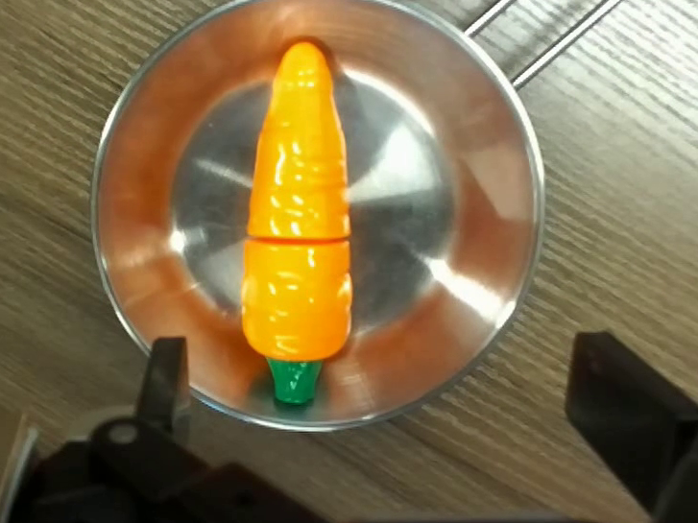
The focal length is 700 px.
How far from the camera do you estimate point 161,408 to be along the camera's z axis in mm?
121

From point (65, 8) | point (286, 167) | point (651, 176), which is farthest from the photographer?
point (651, 176)

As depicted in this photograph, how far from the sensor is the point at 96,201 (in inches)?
8.24

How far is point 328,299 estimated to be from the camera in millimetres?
206

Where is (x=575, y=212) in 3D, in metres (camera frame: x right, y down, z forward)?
(0.073, -0.016, 0.244)

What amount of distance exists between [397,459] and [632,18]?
6.44 inches

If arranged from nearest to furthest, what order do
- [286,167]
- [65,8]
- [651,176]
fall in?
[286,167] → [65,8] → [651,176]

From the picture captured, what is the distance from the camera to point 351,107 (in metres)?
0.229

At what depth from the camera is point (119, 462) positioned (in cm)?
10.2

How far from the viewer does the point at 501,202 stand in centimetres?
22.5

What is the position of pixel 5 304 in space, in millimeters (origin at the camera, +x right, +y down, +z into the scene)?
(-122, 15, 236)

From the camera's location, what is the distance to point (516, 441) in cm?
25.9

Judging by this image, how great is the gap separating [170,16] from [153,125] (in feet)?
0.126

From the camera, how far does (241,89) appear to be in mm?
224

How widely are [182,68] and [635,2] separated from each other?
0.139m

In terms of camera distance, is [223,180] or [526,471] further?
[526,471]

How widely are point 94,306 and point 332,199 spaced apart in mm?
97

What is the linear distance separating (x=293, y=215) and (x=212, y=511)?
12.3 centimetres

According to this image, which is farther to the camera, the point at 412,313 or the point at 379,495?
the point at 379,495

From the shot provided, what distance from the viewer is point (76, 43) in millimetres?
224

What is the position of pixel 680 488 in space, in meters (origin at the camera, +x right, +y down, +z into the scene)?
(0.043, 0.030, 0.099)

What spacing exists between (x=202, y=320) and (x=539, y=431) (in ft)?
0.412
